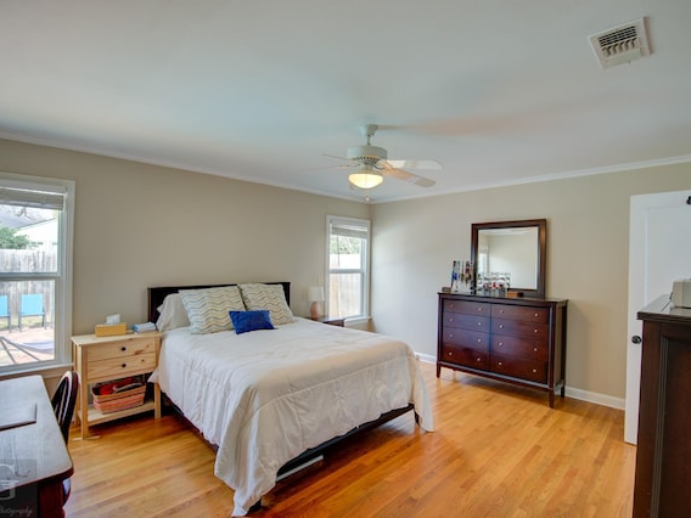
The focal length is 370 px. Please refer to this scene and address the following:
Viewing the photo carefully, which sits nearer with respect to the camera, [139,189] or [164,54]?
[164,54]

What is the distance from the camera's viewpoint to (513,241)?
4312 millimetres

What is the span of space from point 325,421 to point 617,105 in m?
2.74

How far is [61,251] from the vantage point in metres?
3.28

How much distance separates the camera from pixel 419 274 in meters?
5.32

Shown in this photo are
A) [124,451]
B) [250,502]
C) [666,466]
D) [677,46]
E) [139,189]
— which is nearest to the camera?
[666,466]

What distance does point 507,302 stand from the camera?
3.91 metres

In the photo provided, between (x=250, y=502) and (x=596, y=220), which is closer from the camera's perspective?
(x=250, y=502)

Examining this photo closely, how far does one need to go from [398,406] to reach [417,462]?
0.46 meters

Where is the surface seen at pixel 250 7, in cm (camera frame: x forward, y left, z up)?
(146, 38, 99)

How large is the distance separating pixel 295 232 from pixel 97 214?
2.23 meters

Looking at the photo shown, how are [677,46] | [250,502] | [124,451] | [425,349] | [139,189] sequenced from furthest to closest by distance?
[425,349] > [139,189] > [124,451] > [250,502] > [677,46]

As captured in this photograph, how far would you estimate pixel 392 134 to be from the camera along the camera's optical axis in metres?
2.82

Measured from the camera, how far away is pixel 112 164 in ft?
11.6

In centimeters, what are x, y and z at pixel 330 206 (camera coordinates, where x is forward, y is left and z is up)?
(542, 22, 78)

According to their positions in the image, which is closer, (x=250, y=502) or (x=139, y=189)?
(x=250, y=502)

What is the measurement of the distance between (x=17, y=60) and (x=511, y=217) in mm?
4436

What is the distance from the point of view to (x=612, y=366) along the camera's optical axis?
3619 mm

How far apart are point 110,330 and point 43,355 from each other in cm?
57

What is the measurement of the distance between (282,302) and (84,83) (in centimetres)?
270

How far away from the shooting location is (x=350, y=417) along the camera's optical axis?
2.62 metres

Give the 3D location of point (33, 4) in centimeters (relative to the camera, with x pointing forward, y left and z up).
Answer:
(148, 122, 100)

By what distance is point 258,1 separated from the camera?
143cm
